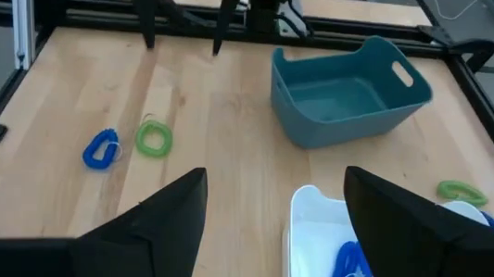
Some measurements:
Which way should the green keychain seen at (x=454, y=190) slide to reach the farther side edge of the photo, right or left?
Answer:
left
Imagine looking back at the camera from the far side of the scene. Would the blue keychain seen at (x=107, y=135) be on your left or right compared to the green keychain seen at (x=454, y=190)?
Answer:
right
